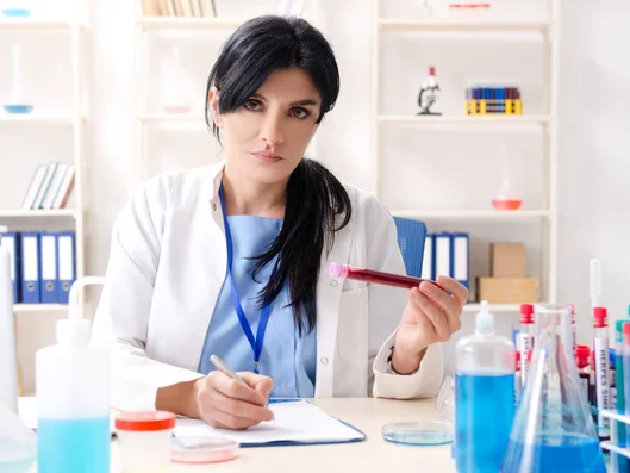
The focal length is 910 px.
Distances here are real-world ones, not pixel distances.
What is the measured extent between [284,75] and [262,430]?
0.73 meters

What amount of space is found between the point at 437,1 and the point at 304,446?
3038 mm

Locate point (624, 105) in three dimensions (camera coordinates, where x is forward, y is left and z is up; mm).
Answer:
(4041, -1365, 578)

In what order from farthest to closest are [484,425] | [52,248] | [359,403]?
[52,248], [359,403], [484,425]

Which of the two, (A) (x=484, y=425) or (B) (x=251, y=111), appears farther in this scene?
(B) (x=251, y=111)

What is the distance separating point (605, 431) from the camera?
1047 mm

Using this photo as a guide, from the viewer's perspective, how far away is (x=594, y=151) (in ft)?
13.3

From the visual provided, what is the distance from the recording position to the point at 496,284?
382cm

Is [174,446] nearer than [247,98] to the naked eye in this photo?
Yes

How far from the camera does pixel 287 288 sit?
184cm

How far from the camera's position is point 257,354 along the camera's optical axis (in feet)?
5.89

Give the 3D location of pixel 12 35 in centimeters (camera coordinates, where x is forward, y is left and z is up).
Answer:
(393, 131, 87)

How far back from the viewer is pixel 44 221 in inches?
159

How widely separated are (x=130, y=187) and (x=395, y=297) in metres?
2.30

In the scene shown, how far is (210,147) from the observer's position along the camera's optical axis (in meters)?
4.03

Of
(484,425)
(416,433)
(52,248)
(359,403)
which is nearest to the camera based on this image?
(484,425)

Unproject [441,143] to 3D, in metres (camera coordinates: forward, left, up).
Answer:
(4.06, -0.56, 0.41)

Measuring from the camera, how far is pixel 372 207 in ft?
6.51

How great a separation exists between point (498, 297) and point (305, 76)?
7.42ft

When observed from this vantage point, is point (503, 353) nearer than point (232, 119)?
Yes

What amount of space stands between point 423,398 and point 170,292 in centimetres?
53

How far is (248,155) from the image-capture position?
177 cm

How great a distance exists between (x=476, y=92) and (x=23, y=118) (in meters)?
1.87
